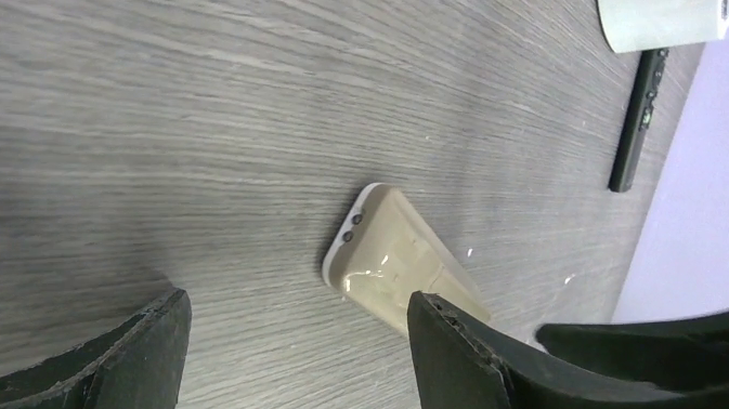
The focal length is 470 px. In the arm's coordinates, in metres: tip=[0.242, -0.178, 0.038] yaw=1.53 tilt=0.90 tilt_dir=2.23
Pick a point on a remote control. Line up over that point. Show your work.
Remote control: at (648, 78)
Spot straight below the gripper: (250, 272)
Offset right in the picture ≈ 0.439 m
Offset up in the picture ≈ 0.067 m
Picture right, in the arm's axes = (cos(yaw), sin(yaw)) = (cos(1.53), sin(1.53)) = (0.041, 0.999)
Picture up, in the arm's axes = (-sin(yaw), cos(yaw)) = (-0.999, 0.041)
Move = offset right × picture right + offset up × picture up = 0.439 × (0.041, 0.999) + 0.067 × (-0.999, 0.041) = (-0.049, 0.441) m
Target = tip + move = (0.242, -0.178) + (-0.049, 0.441) = (0.193, 0.263) m
Length of the move = √((-0.049)² + 0.441²) = 0.444 m
Lined up to begin with (within 0.02 m)? 0.444 ≥ 0.02, so no
